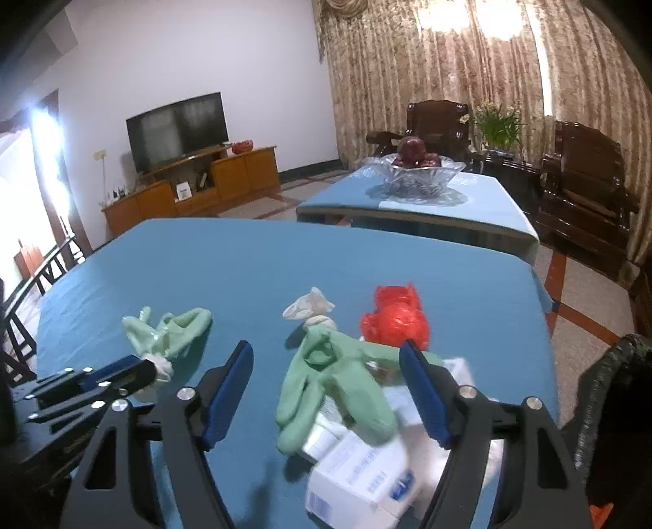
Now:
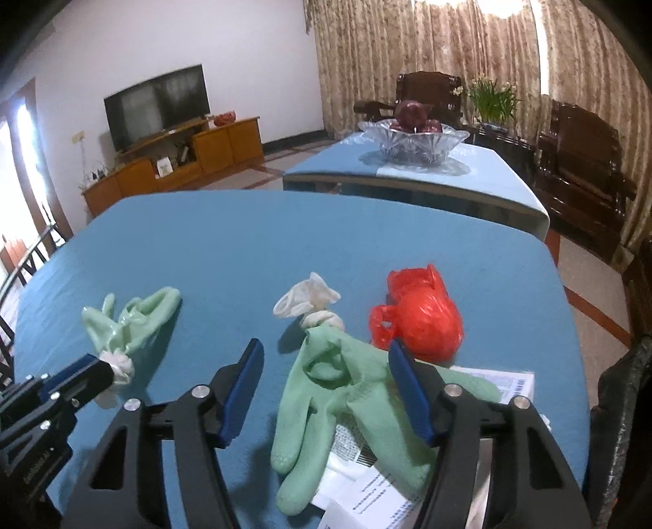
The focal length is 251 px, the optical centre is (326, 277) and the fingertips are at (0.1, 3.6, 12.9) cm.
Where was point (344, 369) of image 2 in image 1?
[332, 354]
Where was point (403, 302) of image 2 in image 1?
[384, 311]
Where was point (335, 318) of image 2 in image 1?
[329, 321]
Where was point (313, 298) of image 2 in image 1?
[314, 307]
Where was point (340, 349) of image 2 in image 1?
[329, 339]
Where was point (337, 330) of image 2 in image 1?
[330, 329]
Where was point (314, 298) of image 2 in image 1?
[314, 306]
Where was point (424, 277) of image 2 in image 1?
[403, 293]
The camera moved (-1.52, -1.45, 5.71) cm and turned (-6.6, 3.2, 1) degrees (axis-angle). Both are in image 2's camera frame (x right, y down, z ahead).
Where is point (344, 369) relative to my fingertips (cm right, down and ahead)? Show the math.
In image 1: (332, 354)
Lens distortion: small
Corrected for the turn = (332, 354) rotated by (6.6, -3.2, -1) degrees = (319, 323)
Shift in y = 323 − 369 = -46 px
Pixels from centre = 323 − 277 = 46 px
Depth = (focal length × move down − pixels from centre × move ahead) ÷ shift = (251 × (-1.45) − 46 × 5.71) ÷ (-46) = (-363.95 − 262.66) ÷ (-46) = -626.61 ÷ (-46) = 13.6 cm
Right of the camera ≈ 1.0 cm
Down from the camera ≈ 5.2 cm
From the fingertips = (right, down, depth) − fingertips = (1.0, 5.2, 13.6) − (0.1, 3.6, 12.9) = (0.9, 1.6, 0.7) cm
Between the fingers? maybe
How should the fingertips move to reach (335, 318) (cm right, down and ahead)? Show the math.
In image 1: (329, 321)
Lens distortion: small
Corrected for the turn = (329, 321) rotated by (6.6, -3.2, -1) degrees = (316, 292)
Shift in y = 292 − 318 = -26 px
Pixels from centre = 292 − 277 = 15 px
Depth = (focal length × move down − pixels from centre × move ahead) ÷ shift = (251 × (-1.45) − 15 × 5.71) ÷ (-26) = (-363.95 − 85.65) ÷ (-26) = -449.6 ÷ (-26) = 17.3 cm
Right of the camera = (x − centre x) × depth ÷ focal length = (335 − 326) × 17.3 ÷ 251 = 0.6 cm
Down from the camera = (y − centre y) × depth ÷ focal length = (318 − 277) × 17.3 ÷ 251 = 2.8 cm
From the fingertips = (right, down, depth) − fingertips = (0.6, 2.8, 17.3) − (0.1, 3.6, 12.9) = (0.5, -0.8, 4.4) cm
Between the fingers? no
